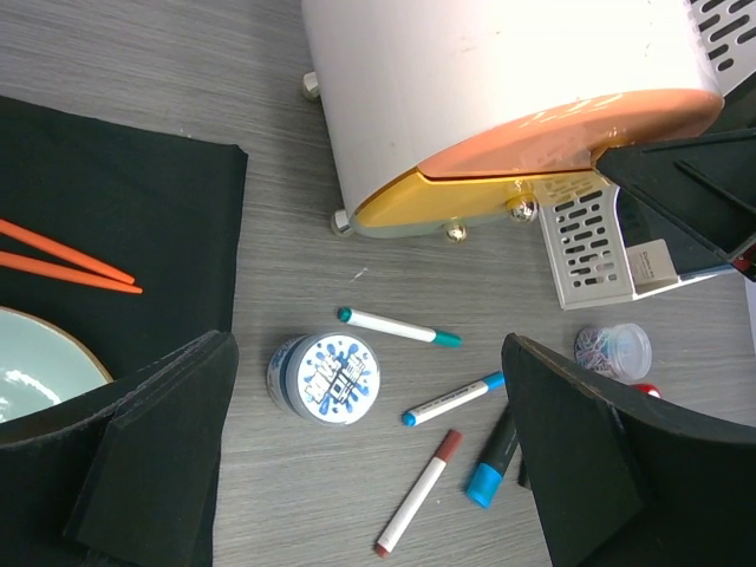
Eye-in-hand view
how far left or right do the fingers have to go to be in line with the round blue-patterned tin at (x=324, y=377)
left by 3.2 centimetres

